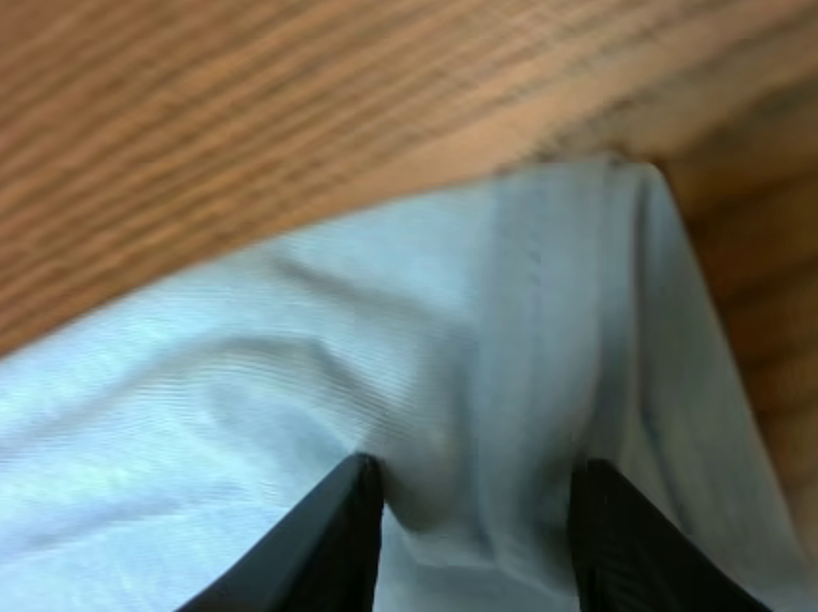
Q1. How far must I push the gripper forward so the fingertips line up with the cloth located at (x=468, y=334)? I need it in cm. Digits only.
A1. 1.5

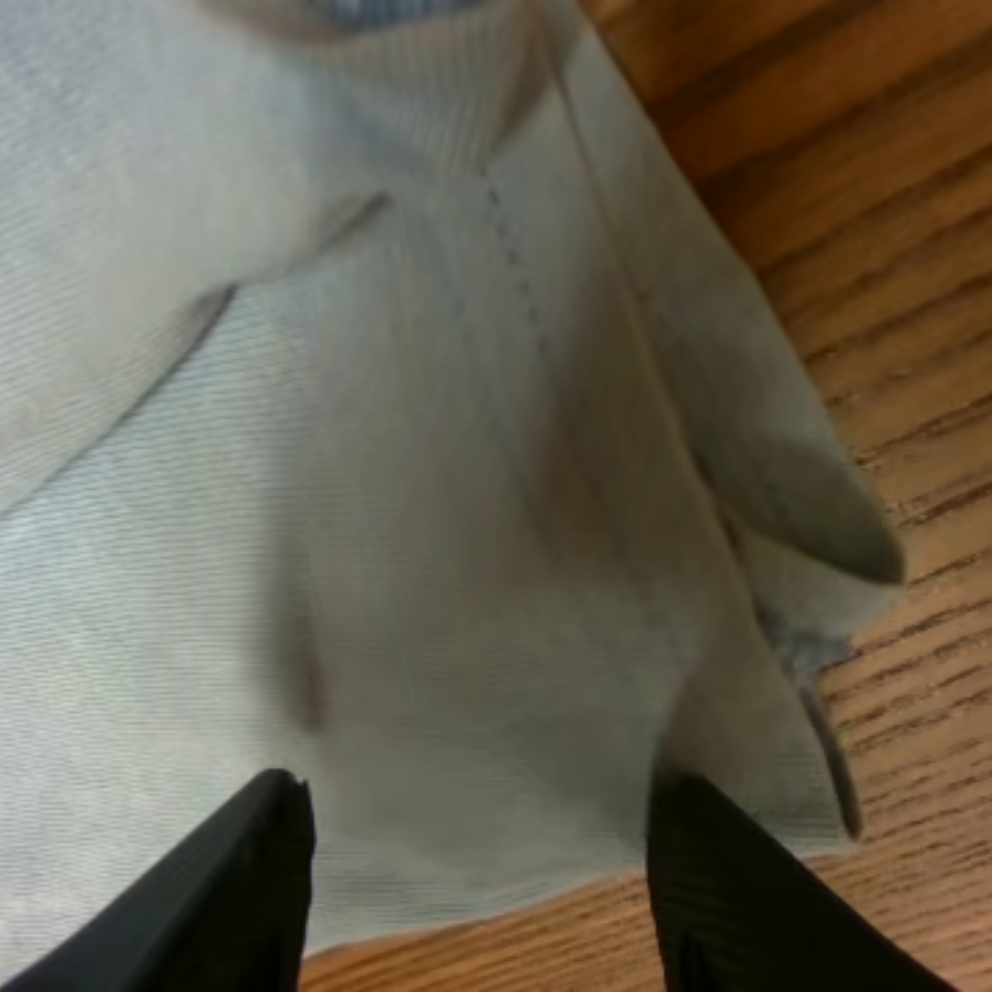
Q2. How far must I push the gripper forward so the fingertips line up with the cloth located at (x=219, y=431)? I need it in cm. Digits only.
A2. 2.0

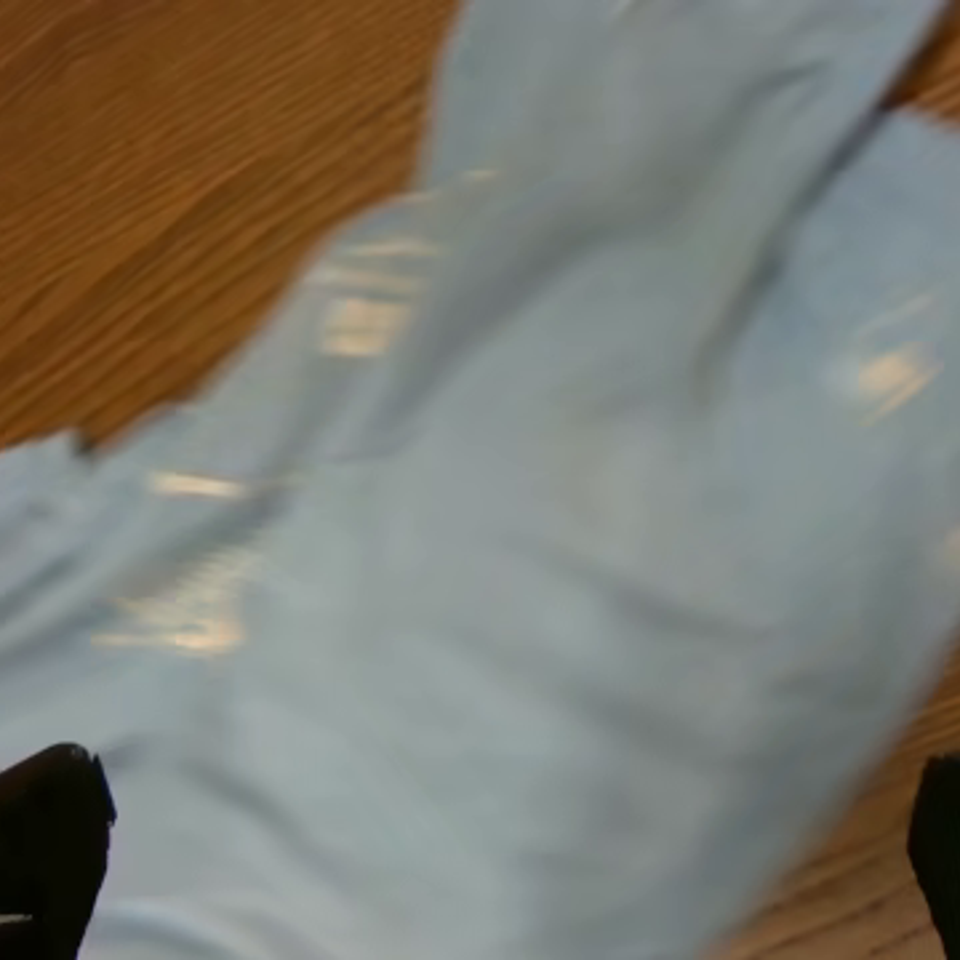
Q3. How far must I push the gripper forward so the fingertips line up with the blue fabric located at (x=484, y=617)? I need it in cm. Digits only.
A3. 17.0

